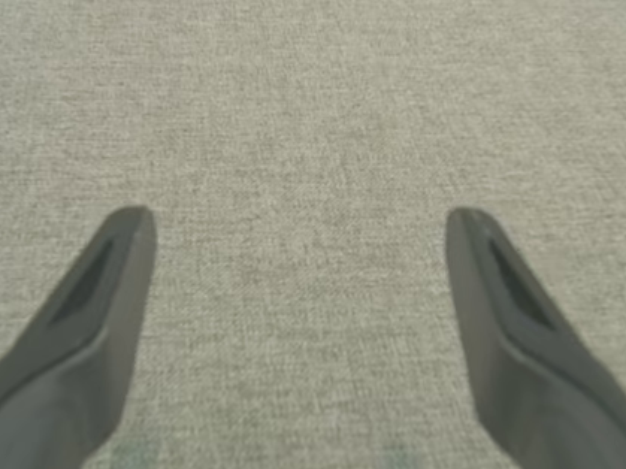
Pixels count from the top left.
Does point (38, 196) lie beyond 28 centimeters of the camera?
No.
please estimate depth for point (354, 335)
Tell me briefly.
Roughly 14.8 centimeters from the viewpoint.
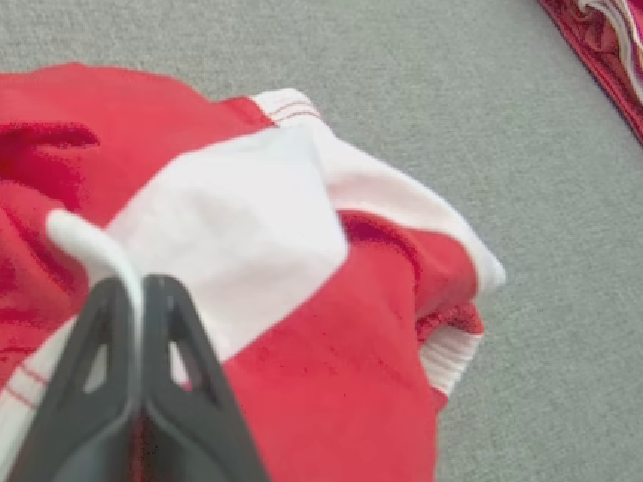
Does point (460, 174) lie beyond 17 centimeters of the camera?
Yes.
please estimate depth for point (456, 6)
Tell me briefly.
Roughly 38.2 centimeters from the viewpoint.
